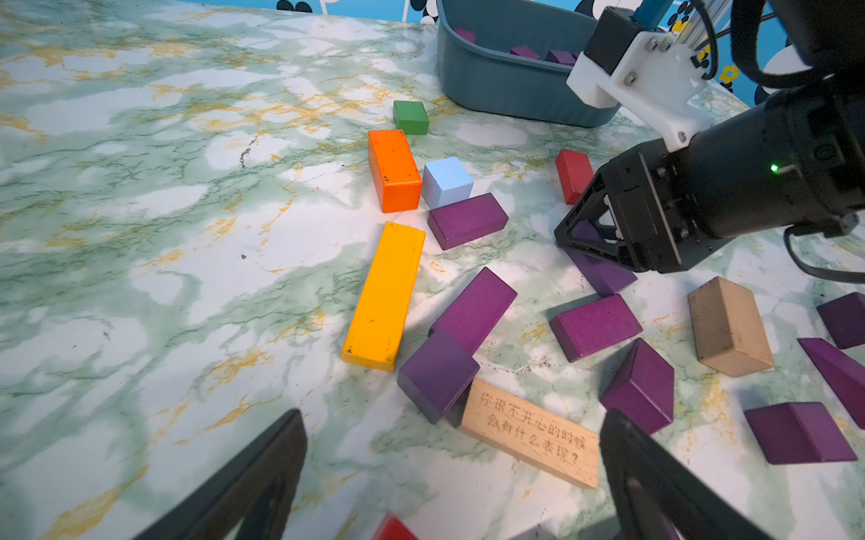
The orange block at (392,162), when compared with the purple cube at (797,434) in the photo, sits on the left.
The tan block at (731,340), compared to the orange block at (392,162), appears on the right side in the image.
If the tan block at (731,340) were picked up and set down at the purple brick at (473,218), it would have traveled across the image to the left.
